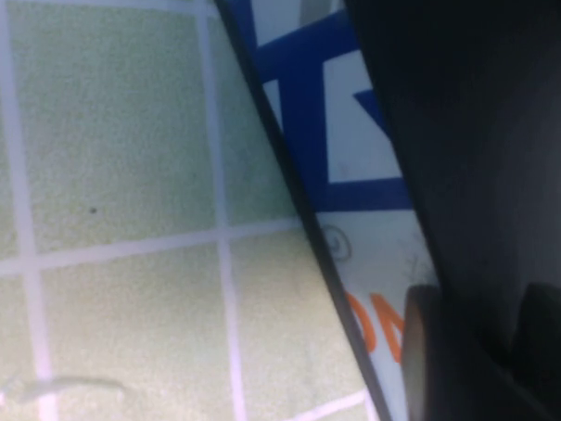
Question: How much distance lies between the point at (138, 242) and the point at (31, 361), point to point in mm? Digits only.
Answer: 30

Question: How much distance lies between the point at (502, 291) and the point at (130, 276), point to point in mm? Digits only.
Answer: 76

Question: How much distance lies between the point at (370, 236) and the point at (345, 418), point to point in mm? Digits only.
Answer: 57

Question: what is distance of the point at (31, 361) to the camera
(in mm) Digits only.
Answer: 105

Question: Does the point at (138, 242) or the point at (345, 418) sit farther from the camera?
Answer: point at (345, 418)

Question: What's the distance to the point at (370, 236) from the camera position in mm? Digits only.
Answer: 122

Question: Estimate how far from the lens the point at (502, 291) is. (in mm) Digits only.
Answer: 116

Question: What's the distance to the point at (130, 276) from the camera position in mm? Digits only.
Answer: 116

